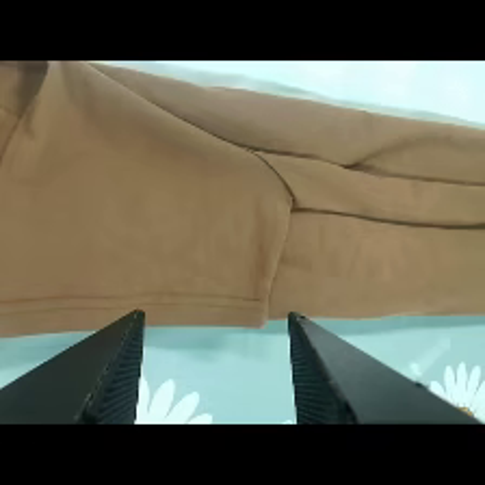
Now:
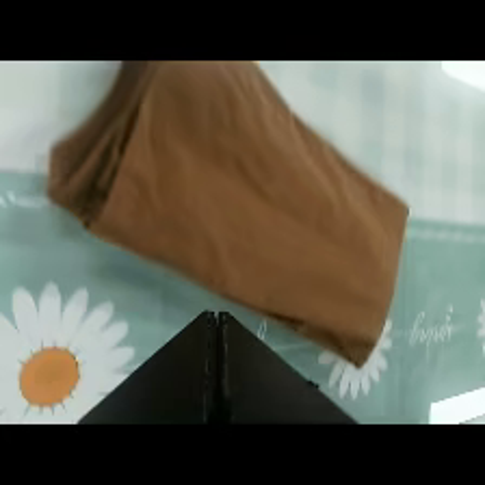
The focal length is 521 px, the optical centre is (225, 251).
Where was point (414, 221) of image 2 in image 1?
out of view
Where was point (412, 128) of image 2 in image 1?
out of view
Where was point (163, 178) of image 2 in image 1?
[251, 265]
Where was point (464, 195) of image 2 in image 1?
out of view
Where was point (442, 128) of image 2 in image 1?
out of view
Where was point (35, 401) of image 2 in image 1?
out of view
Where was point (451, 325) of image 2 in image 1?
out of view
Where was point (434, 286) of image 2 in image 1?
out of view
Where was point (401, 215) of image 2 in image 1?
out of view
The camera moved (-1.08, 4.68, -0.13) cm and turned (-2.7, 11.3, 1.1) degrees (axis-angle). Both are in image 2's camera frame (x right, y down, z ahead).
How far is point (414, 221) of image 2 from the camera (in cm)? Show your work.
Match in image 1: out of view, so can't triangulate
Depth by eye ≈ 58.3 cm
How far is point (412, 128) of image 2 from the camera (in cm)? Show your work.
Match in image 1: out of view, so can't triangulate
Depth by eye ≈ 58.1 cm
